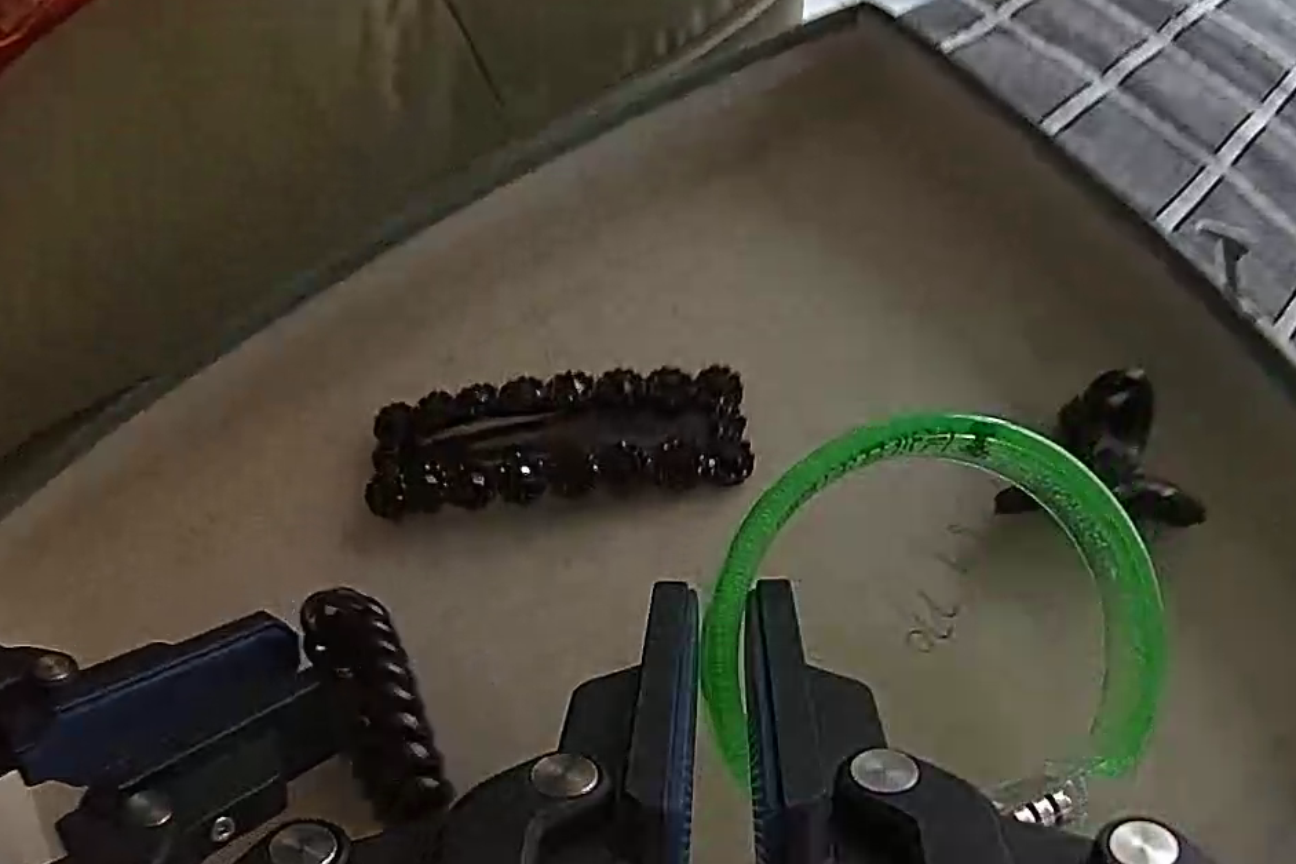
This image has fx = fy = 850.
The green sofa near (255, 8) and the tray near (1219, 670): which is further from the camera?
=> the green sofa
Okay, and how long is the black beaded hair clip near (558, 443)?
=> 79 millimeters
